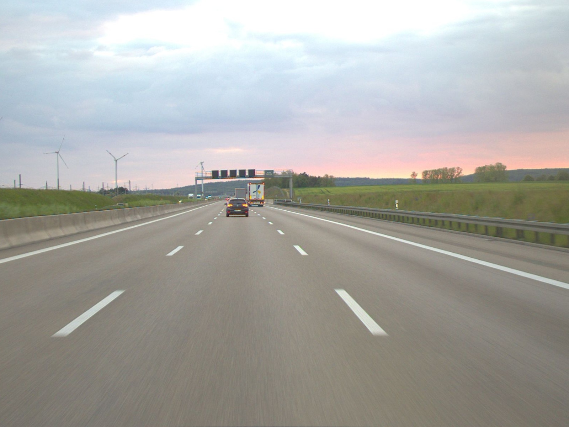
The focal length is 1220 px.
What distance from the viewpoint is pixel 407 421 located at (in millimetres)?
8350

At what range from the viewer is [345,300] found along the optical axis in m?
17.9

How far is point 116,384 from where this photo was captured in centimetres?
981

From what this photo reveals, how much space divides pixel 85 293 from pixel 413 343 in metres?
7.37

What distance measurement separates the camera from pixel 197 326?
1421 centimetres

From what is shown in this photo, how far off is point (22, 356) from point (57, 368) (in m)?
0.87

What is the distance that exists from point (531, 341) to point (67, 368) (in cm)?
500

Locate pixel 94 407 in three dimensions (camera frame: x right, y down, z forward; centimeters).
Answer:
(-136, 138, 871)

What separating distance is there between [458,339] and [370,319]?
2.18 metres

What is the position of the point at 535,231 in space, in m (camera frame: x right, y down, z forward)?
(8.80, 0.64, 42.93)

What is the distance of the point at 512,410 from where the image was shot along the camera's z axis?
29.0ft

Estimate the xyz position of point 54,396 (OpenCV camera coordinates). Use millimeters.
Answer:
(-1733, 1374, 9165)

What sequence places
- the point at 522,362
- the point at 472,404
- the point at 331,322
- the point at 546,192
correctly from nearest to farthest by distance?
1. the point at 472,404
2. the point at 522,362
3. the point at 331,322
4. the point at 546,192

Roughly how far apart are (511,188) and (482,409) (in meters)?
56.4

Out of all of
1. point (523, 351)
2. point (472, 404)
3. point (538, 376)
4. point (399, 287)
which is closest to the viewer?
point (472, 404)

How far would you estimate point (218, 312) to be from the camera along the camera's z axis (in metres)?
15.9

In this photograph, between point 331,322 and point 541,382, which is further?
point 331,322

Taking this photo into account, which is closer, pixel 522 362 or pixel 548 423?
pixel 548 423

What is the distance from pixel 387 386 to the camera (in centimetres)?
992

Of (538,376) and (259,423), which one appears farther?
(538,376)

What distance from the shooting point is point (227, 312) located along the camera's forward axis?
15.8 meters

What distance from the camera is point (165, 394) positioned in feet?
30.7

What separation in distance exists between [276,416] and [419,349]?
403cm
